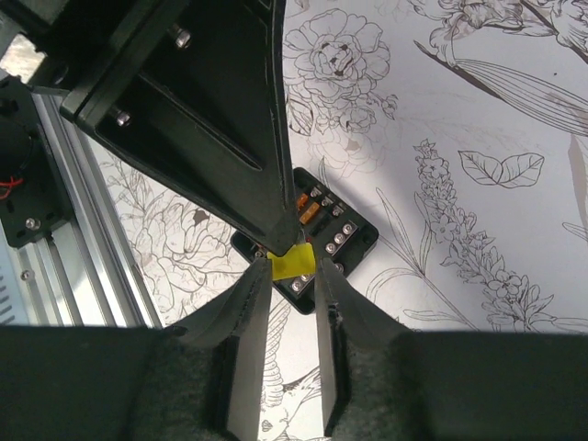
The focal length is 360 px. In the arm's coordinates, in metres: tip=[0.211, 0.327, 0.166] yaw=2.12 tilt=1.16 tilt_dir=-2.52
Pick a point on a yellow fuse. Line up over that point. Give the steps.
Yellow fuse: at (297, 262)
Where the gripper would land: (283, 266)
Error right in the image ≈ 0.005 m
Error up in the image ≈ 0.001 m
Image right, in the arm's axes = (cos(yaw), sin(yaw)) = (cos(2.12), sin(2.12)) = (-0.522, 0.853)
Image up, in the arm's axes = (-sin(yaw), cos(yaw)) = (-0.853, -0.522)
Move = error right * image right + error up * image up = 0.005 * (-0.522, 0.853) + 0.001 * (-0.853, -0.522) = (-0.003, 0.004) m
Goal = tip + move = (0.211, 0.327) + (-0.003, 0.004) = (0.208, 0.331) m
Length of the move = sqrt((-0.003)^2 + 0.004^2) = 0.005 m
Lined up before the move (within 0.02 m)? 0.005 < 0.02, so yes
